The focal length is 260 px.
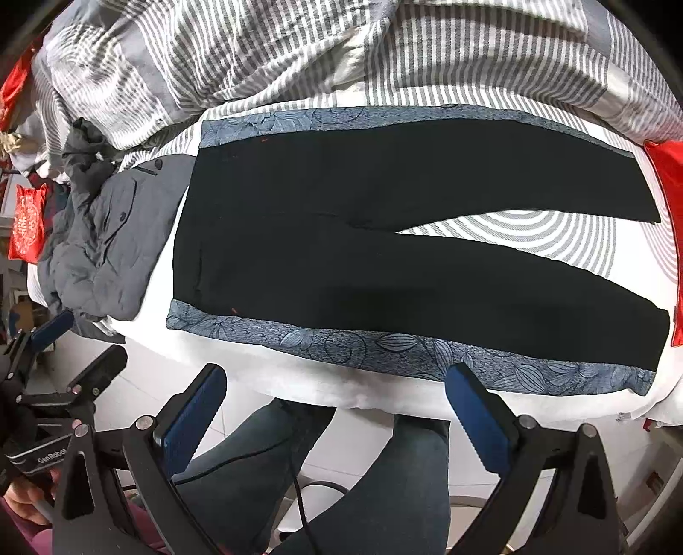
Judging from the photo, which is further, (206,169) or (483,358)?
(206,169)

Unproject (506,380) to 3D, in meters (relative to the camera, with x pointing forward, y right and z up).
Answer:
(0.231, 0.182, -0.103)

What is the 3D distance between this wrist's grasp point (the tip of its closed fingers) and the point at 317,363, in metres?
0.17

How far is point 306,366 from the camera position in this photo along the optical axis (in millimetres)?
288

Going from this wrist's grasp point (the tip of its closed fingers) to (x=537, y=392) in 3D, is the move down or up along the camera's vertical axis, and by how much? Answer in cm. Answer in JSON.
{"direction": "down", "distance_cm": 8.4}

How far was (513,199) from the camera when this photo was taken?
24.7 centimetres

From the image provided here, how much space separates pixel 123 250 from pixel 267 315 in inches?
14.26

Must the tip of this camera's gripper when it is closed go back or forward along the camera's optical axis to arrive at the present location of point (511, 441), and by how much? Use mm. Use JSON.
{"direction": "back", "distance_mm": 72}

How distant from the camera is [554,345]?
0.21m

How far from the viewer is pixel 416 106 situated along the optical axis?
0.937ft

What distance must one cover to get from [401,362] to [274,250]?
0.19 m

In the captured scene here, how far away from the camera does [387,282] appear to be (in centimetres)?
26.3

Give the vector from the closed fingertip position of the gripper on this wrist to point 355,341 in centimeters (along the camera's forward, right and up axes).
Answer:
(14.5, 1.5, -2.2)

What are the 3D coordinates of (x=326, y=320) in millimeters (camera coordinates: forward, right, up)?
(277, -15, -36)

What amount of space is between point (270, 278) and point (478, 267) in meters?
0.23

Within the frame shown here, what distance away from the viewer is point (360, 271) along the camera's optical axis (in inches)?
10.59

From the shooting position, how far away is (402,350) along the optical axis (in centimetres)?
26.6

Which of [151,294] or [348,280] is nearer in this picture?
[348,280]

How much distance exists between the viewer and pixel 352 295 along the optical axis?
0.27 metres

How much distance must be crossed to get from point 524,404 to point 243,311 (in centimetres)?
35.3

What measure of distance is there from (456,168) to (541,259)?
0.15m

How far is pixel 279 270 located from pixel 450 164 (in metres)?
0.24

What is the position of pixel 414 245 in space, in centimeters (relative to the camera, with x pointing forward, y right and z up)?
(26.9, 7.8, 4.3)

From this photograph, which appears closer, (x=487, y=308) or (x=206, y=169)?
(x=487, y=308)

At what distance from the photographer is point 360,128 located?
0.30 meters
